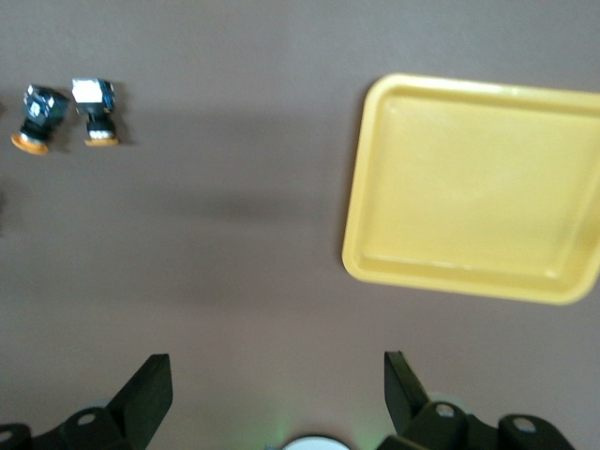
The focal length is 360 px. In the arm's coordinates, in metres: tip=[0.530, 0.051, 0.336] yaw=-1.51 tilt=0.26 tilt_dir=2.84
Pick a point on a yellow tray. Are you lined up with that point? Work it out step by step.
Yellow tray: pixel (473, 187)
Going straight down, the gripper lands at: (315, 182)
Offset right in the picture ≈ 0.203 m
Offset up in the picture ≈ -0.004 m
Picture right, in the arm's axes = (cos(yaw), sin(yaw)) = (cos(-1.51), sin(-1.51)) = (0.061, -0.998)
Picture up, in the arm's axes = (-sin(yaw), cos(yaw)) = (0.998, 0.061)
Move = offset right × picture right + offset up × picture up = 0.203 × (0.061, -0.998) + (-0.004) × (0.998, 0.061) = (0.008, -0.203) m
New position = tip + move = (0.530, 0.051) + (0.008, -0.203) = (0.538, -0.152) m
Length of the move = √(0.008² + (-0.203)²) = 0.203 m
Lined up (within 0.02 m)? 0.203 ≥ 0.02, so no
